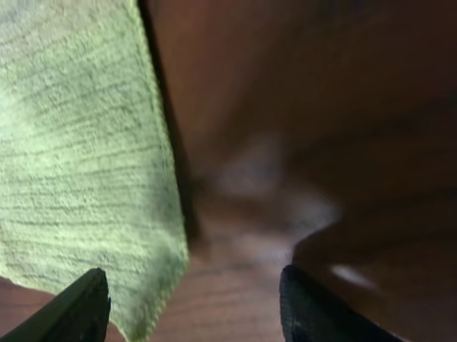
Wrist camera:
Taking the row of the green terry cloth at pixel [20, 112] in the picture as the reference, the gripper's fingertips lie below it.
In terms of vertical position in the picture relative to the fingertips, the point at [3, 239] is further up.
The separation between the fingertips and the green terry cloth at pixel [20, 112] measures 11.3 centimeters.
